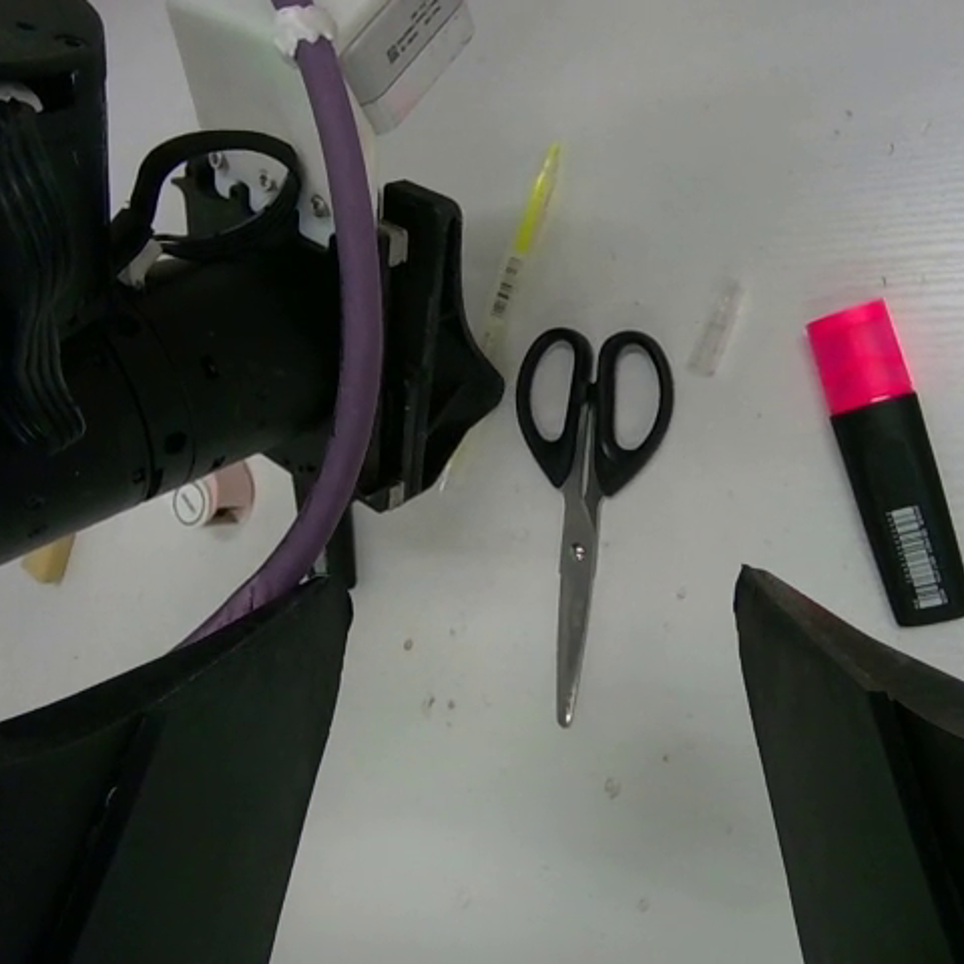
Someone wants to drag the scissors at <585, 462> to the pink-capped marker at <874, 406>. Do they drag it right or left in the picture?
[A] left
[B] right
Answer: B
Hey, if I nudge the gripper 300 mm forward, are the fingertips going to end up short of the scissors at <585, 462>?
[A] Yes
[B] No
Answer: B
